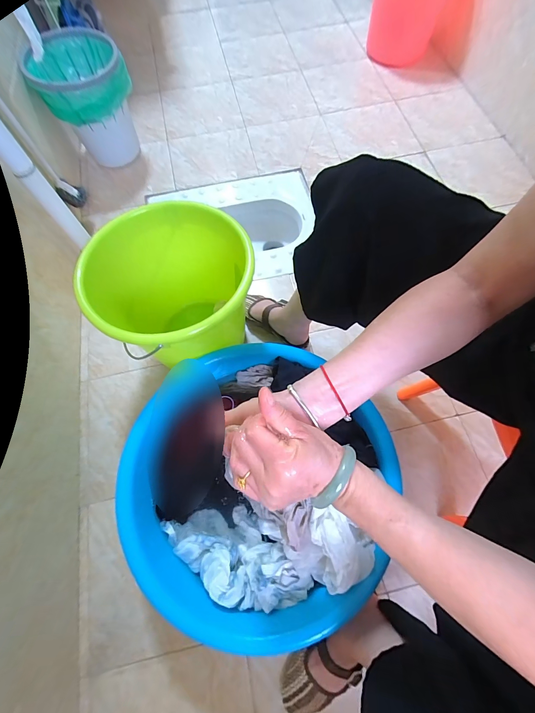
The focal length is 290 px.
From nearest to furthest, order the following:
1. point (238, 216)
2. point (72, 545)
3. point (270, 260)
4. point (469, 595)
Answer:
point (469, 595) < point (72, 545) < point (270, 260) < point (238, 216)

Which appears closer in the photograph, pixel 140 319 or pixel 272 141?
pixel 140 319

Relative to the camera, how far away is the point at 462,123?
109.7cm

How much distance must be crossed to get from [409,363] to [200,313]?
62.2cm

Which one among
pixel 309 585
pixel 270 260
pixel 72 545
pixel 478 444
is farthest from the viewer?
pixel 270 260

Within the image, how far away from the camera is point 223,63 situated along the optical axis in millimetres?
1245

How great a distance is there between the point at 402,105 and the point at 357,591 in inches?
62.40

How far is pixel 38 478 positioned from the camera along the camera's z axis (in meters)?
0.572

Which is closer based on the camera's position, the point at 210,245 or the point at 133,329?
the point at 210,245

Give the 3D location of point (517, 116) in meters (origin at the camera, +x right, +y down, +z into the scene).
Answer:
(0.858, -0.824, 1.007)

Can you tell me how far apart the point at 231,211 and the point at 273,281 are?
13.33 inches

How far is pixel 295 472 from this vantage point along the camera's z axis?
0.801 ft

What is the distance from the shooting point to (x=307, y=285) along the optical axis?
52.5cm

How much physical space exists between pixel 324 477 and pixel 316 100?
4.707 feet

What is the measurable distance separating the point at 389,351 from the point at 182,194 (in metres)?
0.991

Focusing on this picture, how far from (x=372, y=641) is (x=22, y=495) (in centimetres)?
64.0

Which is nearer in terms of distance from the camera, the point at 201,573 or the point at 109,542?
the point at 201,573

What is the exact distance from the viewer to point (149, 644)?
577 mm

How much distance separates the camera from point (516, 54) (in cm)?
98.3

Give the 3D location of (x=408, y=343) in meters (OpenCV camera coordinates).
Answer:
(0.143, -0.013, 0.298)

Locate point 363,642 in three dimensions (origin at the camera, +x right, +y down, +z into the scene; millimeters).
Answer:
(154, 461, 472)

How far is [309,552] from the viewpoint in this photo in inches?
19.38

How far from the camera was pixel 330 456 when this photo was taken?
10.45 inches
